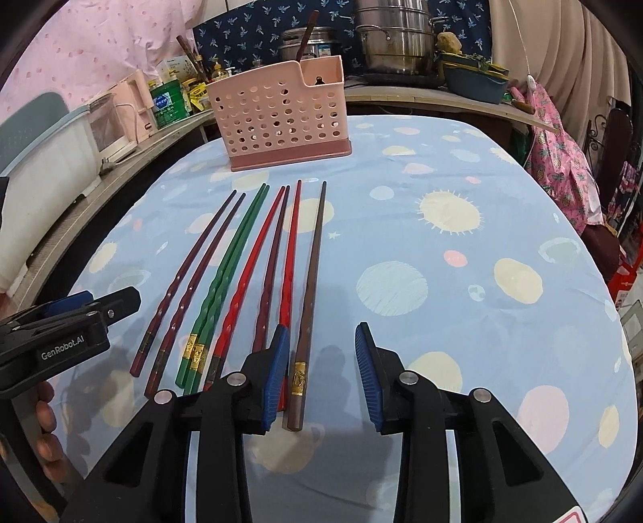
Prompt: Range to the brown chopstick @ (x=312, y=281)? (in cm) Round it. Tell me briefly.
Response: 18 cm.

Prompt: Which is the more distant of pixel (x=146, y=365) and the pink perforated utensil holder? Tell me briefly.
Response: The pink perforated utensil holder.

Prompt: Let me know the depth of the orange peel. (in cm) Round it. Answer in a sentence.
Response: No orange peel in view, so I can't say.

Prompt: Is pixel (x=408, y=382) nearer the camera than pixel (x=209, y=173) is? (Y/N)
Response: Y.

